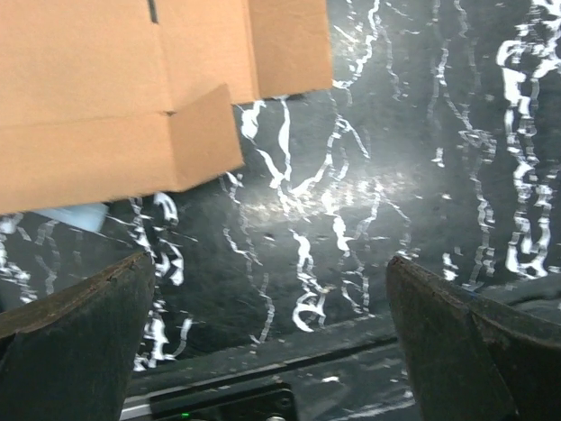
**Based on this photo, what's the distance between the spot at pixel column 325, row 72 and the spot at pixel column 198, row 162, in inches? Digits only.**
4.0

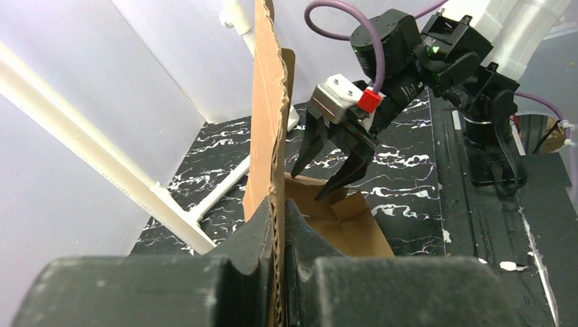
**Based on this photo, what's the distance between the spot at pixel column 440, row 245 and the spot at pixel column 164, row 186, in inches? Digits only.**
28.5

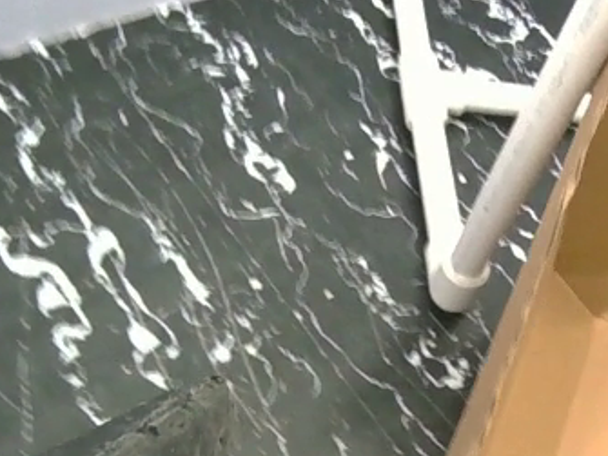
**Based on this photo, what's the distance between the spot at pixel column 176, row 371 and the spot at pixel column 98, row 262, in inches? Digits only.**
3.6

